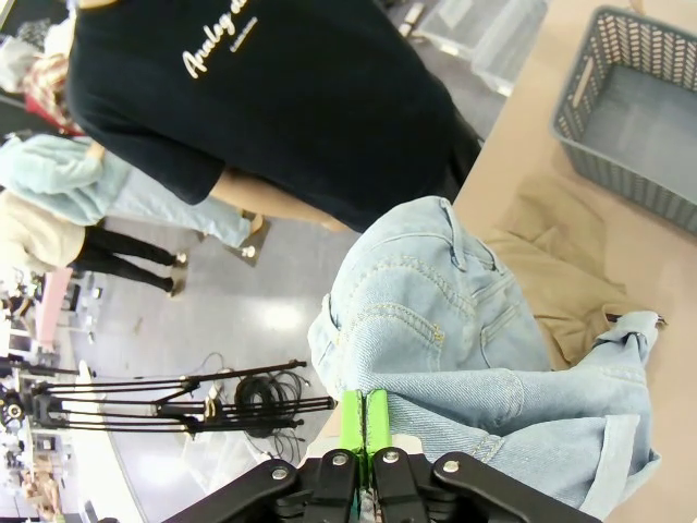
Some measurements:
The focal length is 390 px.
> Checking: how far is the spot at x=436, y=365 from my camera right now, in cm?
Around 14.7 cm.
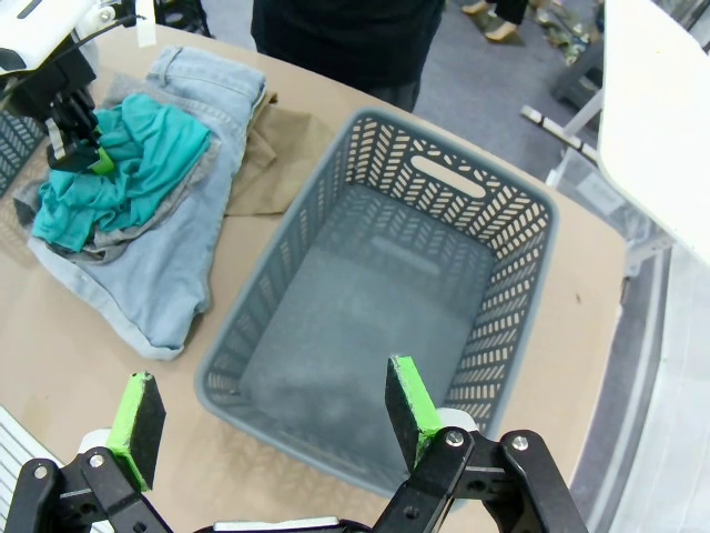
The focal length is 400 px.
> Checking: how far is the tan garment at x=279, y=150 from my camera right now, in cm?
Around 44.3 cm.
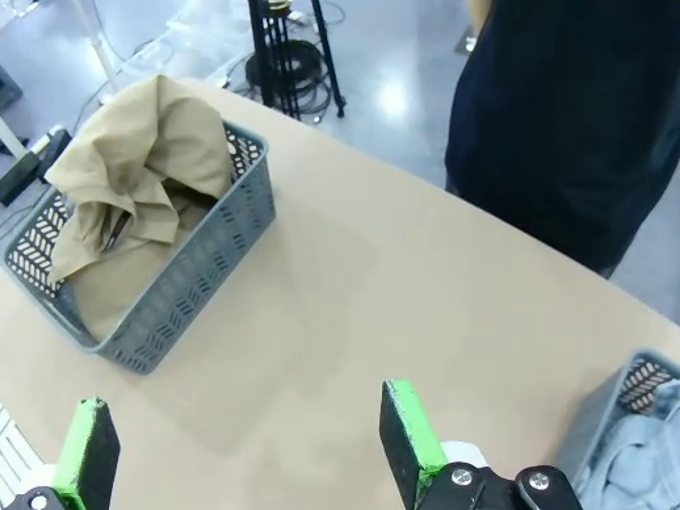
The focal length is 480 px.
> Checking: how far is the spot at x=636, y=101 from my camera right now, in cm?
Around 40.6 cm.
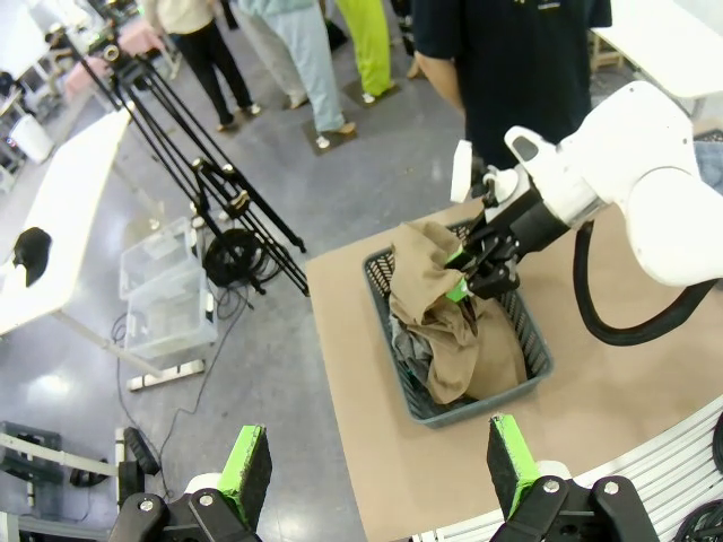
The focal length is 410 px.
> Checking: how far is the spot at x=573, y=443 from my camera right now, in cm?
Around 57.2 cm.
